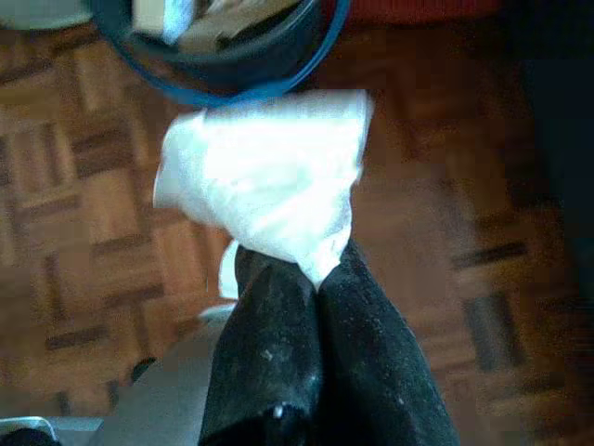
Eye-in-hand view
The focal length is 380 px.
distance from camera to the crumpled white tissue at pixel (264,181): 86mm
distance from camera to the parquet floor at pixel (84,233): 685mm
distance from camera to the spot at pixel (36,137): 710mm
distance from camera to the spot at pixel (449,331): 615mm
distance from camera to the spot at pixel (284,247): 70mm
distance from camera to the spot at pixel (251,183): 88mm
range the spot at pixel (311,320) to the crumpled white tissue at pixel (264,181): 37mm
